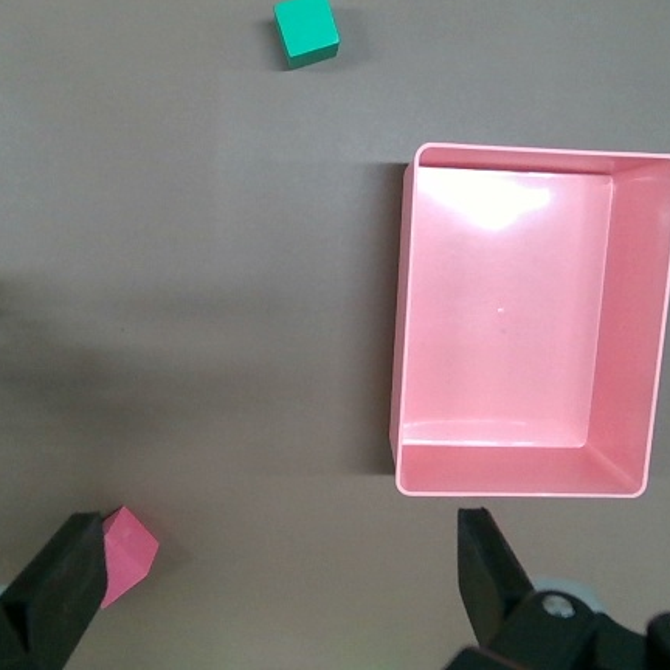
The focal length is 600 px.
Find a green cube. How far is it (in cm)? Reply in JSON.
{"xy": [306, 22], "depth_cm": 54.3}
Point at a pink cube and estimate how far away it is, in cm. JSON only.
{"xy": [129, 545], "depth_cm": 61.4}
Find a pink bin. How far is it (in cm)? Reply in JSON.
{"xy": [537, 252], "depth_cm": 62.7}
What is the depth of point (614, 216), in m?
0.622
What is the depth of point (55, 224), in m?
0.607
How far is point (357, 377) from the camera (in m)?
0.641
